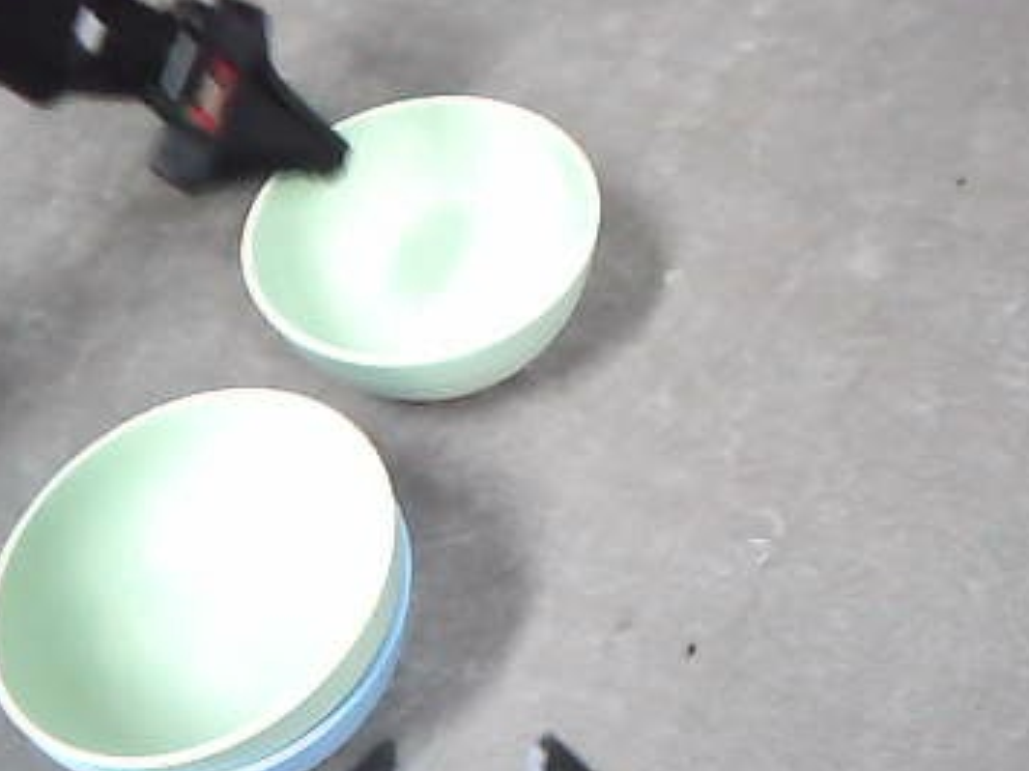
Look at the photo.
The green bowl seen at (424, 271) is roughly 13.4 centimetres across.
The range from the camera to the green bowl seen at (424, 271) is 54.2 centimetres.
